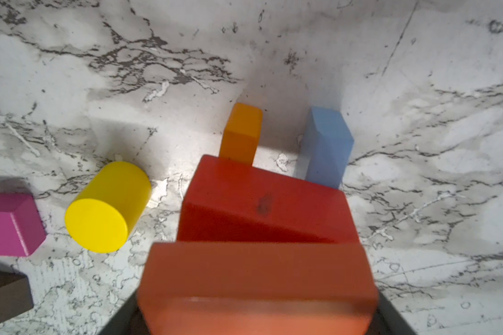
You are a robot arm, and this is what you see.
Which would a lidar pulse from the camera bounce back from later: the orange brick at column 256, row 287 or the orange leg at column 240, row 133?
the orange leg
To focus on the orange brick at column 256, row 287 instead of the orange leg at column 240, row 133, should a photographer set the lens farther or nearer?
nearer
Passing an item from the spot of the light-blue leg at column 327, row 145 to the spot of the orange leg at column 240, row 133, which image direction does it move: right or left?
left
